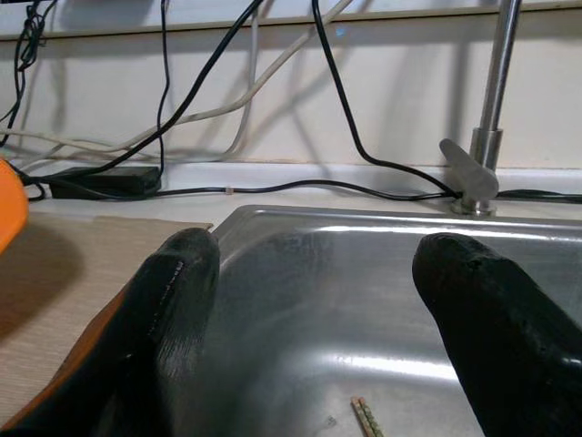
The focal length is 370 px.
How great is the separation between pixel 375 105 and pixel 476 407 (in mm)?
407

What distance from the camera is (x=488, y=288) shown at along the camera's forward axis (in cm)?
7.1

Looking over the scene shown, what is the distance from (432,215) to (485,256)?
1.089ft

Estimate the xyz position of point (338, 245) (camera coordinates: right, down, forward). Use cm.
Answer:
(5.0, 3.4, 38.5)

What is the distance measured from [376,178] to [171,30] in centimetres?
30.9

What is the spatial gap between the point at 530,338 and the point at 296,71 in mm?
427

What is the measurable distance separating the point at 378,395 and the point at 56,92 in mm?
574

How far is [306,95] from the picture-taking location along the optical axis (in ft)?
1.479

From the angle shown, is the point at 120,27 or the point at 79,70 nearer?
the point at 120,27

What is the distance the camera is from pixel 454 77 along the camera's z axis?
412mm

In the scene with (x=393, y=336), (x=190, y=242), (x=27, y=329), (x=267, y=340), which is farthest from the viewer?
(x=393, y=336)

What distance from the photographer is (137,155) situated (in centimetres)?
50.3

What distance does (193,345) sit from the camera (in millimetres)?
77

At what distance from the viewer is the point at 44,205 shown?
0.462 meters

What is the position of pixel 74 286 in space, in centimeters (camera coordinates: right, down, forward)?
(-16.4, 5.5, 27.1)

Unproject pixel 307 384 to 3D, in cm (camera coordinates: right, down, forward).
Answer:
(1.8, 18.6, 39.3)

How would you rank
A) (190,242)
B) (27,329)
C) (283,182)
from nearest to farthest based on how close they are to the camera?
1. (190,242)
2. (27,329)
3. (283,182)

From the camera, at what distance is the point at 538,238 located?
1.159ft

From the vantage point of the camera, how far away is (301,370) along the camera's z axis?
0.398m

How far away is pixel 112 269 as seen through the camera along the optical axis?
0.972 ft

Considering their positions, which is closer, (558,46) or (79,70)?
(558,46)

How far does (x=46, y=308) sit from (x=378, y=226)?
297 millimetres

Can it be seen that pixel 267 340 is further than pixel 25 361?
Yes
